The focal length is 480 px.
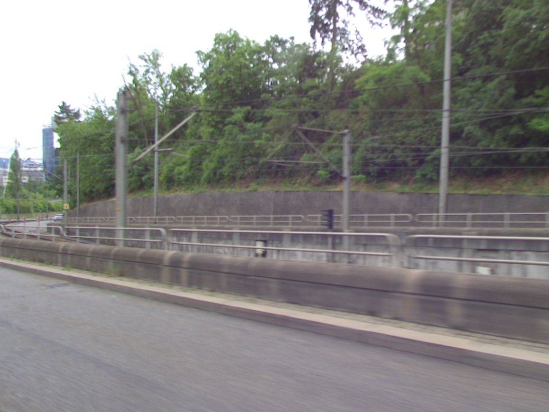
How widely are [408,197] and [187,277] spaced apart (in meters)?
18.4

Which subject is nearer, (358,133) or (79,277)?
(79,277)

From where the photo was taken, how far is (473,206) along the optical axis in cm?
2223

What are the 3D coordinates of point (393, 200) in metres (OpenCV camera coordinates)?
(6.46, -0.31, 25.56)

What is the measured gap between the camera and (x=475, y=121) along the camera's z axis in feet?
76.9

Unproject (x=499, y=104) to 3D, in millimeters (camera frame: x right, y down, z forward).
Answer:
(10752, -4741, 22093)

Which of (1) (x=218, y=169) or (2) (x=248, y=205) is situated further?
(1) (x=218, y=169)

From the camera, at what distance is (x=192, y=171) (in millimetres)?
45745

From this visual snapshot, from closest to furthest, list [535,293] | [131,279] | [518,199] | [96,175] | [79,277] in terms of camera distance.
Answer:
[131,279]
[79,277]
[535,293]
[518,199]
[96,175]

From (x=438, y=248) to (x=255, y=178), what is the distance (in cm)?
2456

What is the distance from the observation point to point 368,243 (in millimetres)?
16891

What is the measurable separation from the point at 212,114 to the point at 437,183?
933 inches

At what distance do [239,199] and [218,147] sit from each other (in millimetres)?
8228

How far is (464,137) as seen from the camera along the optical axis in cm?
2299

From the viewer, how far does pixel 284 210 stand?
32265 mm

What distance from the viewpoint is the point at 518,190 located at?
21919mm

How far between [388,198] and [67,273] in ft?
58.9

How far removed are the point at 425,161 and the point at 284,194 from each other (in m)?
10.0

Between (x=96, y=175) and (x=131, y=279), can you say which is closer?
(x=131, y=279)

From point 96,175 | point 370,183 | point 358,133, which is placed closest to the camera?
point 370,183

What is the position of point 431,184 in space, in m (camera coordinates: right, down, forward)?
(8.66, -1.14, 25.90)

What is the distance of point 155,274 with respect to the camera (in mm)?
9533

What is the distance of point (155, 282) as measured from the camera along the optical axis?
946 cm
